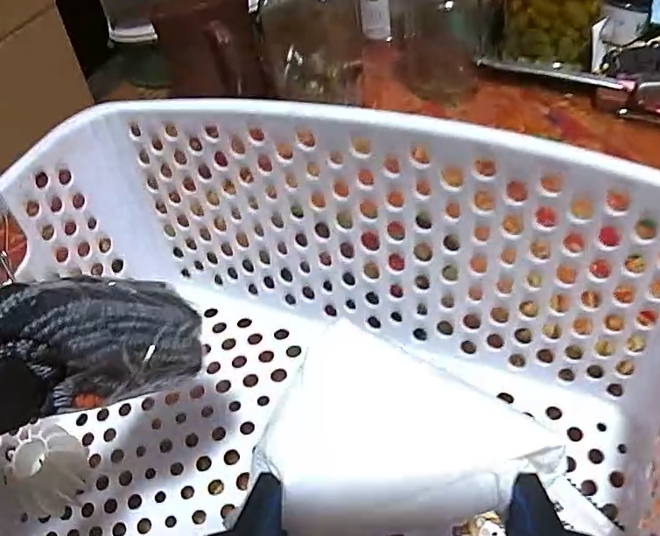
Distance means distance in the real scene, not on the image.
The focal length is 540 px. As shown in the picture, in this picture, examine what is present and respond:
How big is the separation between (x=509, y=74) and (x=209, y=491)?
42.4 cm

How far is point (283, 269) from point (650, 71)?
35.4 centimetres

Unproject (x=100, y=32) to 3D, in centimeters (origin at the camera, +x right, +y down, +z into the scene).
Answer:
(-31.5, -32.5, 63.5)

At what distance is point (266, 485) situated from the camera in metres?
0.109

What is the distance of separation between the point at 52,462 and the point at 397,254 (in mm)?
182

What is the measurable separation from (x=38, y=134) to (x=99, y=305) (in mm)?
410

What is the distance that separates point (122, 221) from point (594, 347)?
23.7 cm

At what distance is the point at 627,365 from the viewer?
0.198 metres

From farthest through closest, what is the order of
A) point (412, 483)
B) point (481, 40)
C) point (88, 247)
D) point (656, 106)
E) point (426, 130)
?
point (481, 40) → point (656, 106) → point (88, 247) → point (426, 130) → point (412, 483)

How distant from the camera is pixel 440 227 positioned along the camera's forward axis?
204mm

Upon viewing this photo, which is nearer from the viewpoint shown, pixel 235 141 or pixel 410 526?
pixel 410 526

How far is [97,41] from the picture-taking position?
2.097 ft

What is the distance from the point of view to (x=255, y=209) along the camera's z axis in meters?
0.247

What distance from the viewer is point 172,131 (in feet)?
0.772

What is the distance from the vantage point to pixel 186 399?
0.820 ft

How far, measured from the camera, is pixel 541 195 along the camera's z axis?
6.77 inches

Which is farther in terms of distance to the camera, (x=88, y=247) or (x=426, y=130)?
(x=88, y=247)

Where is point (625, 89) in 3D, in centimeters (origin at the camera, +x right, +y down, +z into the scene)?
(24.1, -16.0, 38.8)

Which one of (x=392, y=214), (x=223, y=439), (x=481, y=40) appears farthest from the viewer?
(x=481, y=40)

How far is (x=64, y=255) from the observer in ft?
0.823

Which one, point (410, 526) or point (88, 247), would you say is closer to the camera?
point (410, 526)

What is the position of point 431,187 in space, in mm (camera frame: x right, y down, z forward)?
(36, -30, 194)

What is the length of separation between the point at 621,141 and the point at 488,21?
204 mm
